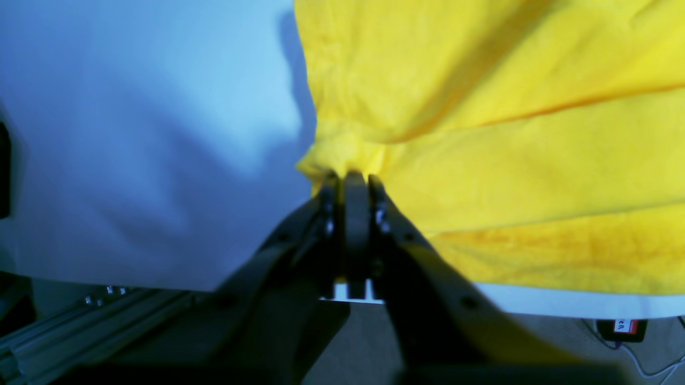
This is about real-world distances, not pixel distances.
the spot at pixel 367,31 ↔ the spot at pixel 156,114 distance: 19.1 centimeters.
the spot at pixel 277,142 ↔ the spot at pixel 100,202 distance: 21.8 centimeters.
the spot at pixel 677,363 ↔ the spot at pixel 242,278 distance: 119.2 centimeters.
